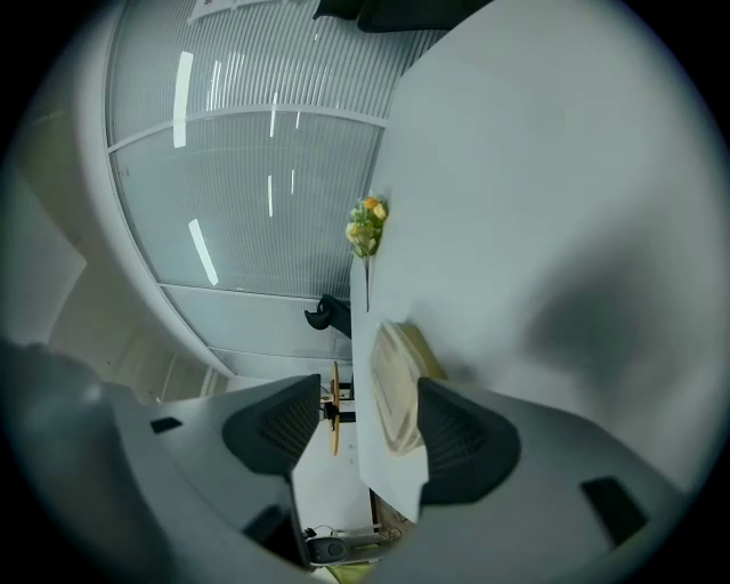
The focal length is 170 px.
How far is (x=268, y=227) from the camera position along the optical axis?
81.8 cm

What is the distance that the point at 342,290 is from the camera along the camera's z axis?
1187 mm

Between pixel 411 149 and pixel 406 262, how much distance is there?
10.32 inches

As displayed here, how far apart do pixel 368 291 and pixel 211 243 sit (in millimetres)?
1022

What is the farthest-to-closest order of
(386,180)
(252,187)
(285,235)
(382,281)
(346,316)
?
(346,316) → (285,235) → (252,187) → (386,180) → (382,281)

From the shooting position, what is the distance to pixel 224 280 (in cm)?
99.9

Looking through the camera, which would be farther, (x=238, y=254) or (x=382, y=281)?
(x=238, y=254)

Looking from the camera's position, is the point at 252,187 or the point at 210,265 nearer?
the point at 252,187

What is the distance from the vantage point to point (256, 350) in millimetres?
1683

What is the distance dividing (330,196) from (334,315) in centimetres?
70.1

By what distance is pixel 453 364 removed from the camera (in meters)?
0.158

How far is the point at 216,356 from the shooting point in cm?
171.1

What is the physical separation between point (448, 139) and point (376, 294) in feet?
1.197

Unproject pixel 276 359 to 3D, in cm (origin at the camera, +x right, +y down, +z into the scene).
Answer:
(-108.1, 83.3, 185.5)

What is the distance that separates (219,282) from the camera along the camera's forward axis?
1.003 meters

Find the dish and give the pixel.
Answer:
(394, 378)

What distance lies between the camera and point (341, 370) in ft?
7.224

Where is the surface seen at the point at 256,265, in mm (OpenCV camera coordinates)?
(-689, -161, 962)
